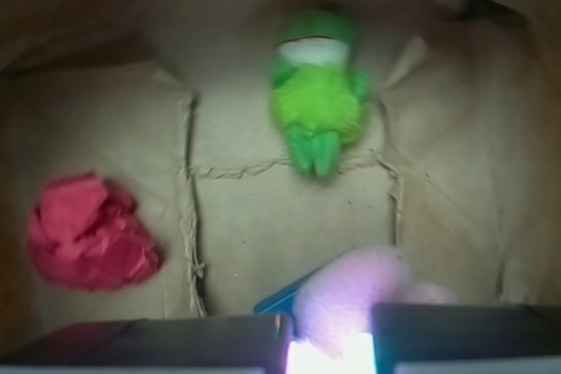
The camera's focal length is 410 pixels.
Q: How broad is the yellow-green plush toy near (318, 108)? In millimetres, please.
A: approx. 42 mm
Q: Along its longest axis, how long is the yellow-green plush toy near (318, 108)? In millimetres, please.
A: approx. 75 mm
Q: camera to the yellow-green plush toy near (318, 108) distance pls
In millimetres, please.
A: approx. 183 mm
